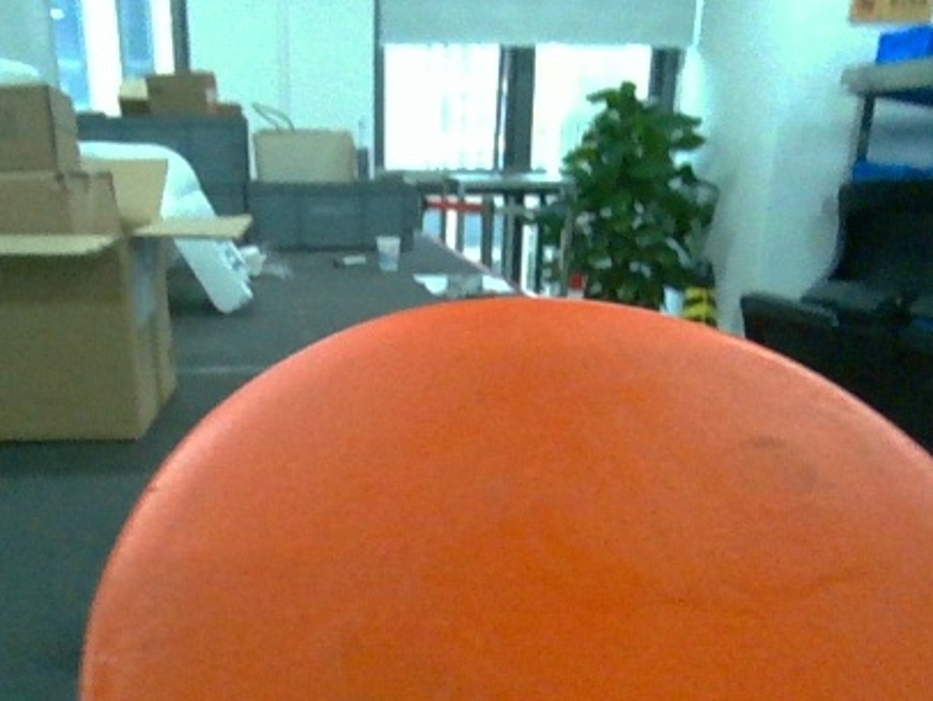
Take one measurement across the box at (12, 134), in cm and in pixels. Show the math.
True size ≈ 9.2 cm
Edges: (12, 86), (12, 171)
Size in pixels = 171 - 86 = 85 px
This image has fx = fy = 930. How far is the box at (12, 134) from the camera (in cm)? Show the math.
Depth = focal length * true size / size in pixels = 930 * 9.2 / 85 = 100.7 cm
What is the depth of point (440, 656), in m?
0.064
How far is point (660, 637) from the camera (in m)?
0.064
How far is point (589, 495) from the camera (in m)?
0.069
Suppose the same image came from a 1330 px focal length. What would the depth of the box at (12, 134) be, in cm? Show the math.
Depth = focal length * true size / size in pixels = 1330 * 9.2 / 85 = 144.0 cm
